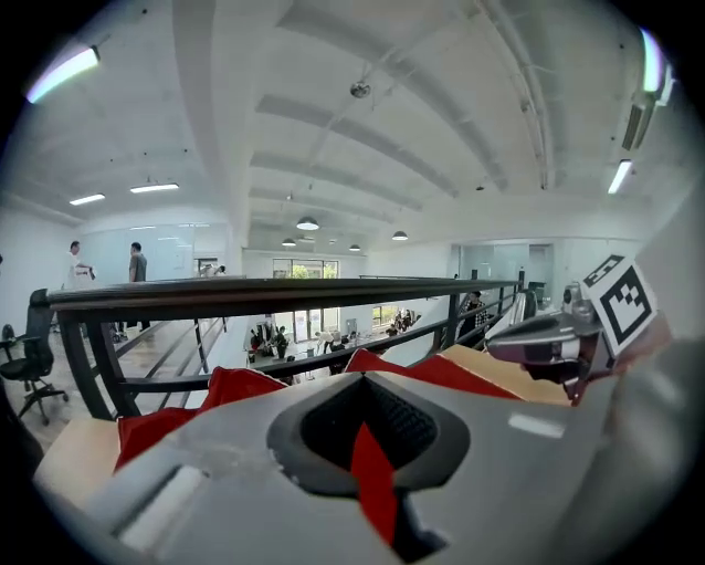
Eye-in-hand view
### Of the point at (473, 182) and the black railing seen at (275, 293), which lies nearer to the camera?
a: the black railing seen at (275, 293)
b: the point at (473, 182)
a: the black railing seen at (275, 293)

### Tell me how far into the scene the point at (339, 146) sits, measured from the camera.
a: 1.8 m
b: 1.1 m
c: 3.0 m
c: 3.0 m

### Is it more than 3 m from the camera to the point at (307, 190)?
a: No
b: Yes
b: Yes

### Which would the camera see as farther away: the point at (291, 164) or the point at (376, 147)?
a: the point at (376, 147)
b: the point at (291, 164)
b: the point at (291, 164)

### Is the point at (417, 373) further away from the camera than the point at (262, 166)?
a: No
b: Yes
a: No

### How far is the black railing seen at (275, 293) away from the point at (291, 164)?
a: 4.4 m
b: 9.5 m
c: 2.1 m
a: 4.4 m

